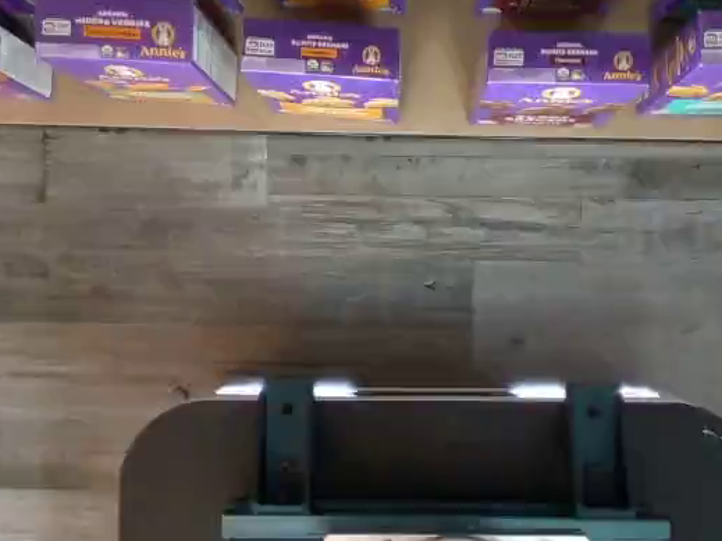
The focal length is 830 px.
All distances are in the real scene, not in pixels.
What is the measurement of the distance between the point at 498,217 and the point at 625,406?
38.0cm

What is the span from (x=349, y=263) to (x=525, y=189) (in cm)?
22.5

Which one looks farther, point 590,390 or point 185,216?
point 185,216

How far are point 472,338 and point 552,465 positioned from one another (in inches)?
13.34

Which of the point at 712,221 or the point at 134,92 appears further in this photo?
the point at 712,221

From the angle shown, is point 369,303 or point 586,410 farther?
point 369,303

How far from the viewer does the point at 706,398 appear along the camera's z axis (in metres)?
0.975

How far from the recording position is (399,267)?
39.17 inches

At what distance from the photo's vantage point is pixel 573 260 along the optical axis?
3.229 feet

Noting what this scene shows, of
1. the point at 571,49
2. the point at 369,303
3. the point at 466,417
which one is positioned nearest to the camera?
the point at 466,417

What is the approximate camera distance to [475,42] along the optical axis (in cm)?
91.7

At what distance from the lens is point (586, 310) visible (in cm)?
98.3

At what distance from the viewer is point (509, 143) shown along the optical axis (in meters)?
0.988

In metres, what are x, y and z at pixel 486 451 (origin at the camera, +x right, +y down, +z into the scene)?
(0.099, 0.143, 0.663)

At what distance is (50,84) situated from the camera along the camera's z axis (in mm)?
929

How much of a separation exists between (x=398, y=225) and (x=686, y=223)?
337 mm

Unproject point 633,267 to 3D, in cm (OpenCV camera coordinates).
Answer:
(32.0, -0.3, 98.0)

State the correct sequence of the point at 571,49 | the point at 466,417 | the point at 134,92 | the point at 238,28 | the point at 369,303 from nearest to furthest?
the point at 466,417, the point at 571,49, the point at 134,92, the point at 238,28, the point at 369,303

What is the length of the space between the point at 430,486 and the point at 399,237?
394 mm

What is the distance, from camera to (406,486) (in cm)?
66.3

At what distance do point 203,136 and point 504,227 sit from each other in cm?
37.4

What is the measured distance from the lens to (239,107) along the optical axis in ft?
3.059

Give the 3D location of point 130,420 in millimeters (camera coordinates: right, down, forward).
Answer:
(-276, 180, 1014)
